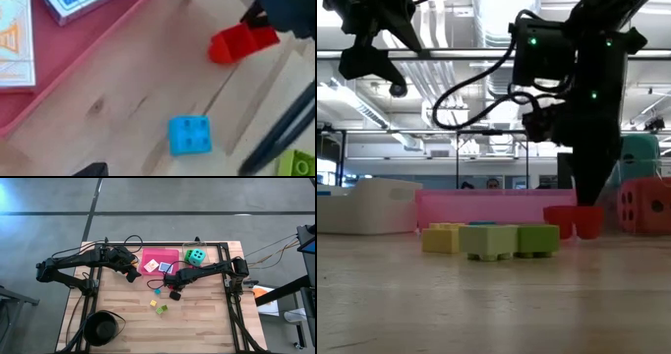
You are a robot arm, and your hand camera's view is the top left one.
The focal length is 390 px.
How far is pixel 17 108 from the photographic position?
31.0cm

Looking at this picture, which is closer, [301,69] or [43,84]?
[43,84]

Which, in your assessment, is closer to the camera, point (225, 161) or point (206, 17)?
point (225, 161)

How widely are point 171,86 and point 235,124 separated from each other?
0.076 meters

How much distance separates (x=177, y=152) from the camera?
33.8 centimetres

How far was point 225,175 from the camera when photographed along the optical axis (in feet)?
1.175

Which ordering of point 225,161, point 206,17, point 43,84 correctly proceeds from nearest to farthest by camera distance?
point 43,84 → point 225,161 → point 206,17

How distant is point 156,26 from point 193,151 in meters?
0.127

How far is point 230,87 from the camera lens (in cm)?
39.0

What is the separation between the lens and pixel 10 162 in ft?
0.980

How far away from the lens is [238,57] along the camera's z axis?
362mm

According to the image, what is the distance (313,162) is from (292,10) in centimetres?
18.7

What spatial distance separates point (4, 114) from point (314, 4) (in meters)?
0.239

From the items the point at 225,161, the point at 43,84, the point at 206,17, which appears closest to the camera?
the point at 43,84

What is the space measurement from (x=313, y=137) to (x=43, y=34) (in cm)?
29.2

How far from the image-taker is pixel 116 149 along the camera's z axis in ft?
1.082

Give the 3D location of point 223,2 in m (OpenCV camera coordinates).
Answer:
(0.072, -0.091, 0.417)

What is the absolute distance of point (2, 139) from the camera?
0.302 meters

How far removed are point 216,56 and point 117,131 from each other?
0.122 metres

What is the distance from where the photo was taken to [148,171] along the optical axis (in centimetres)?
33.4

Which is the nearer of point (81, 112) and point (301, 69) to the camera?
point (81, 112)

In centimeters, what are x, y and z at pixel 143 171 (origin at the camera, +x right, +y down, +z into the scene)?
(-1.1, 7.3, 33.2)

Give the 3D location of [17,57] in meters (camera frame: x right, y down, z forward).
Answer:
(-0.106, -0.023, 0.302)
